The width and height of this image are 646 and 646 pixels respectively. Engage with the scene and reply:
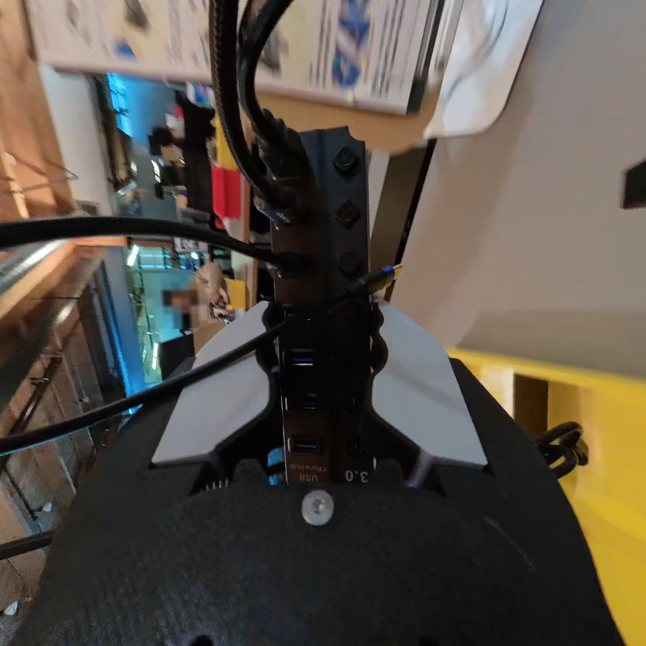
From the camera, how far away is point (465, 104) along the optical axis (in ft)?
1.291

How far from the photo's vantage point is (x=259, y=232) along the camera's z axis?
1.932 metres

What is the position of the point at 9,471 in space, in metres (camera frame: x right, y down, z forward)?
(-4.274, 2.028, 3.692)

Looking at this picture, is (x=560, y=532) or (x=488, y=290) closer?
(x=560, y=532)

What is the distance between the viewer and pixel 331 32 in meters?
0.269

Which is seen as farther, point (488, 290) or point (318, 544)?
point (488, 290)

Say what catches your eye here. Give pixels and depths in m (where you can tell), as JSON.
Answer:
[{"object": "black USB hub", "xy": [349, 238], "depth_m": 0.116}, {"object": "coiled black cable", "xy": [563, 447]}, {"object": "yellow bin", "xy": [594, 402], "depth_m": 0.292}]

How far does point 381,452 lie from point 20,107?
7.092m

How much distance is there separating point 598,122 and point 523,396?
0.293 m

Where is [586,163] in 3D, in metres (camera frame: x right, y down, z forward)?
(0.279, -0.168, 0.286)

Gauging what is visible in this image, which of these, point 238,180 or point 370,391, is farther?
point 238,180

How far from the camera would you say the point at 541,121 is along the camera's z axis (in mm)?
318

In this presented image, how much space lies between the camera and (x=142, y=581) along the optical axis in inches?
1.63

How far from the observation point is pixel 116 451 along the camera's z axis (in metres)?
0.064

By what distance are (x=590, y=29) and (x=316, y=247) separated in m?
0.415

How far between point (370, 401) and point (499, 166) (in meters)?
0.432

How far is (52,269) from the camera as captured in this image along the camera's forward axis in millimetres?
3921

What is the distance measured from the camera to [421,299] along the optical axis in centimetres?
49.9
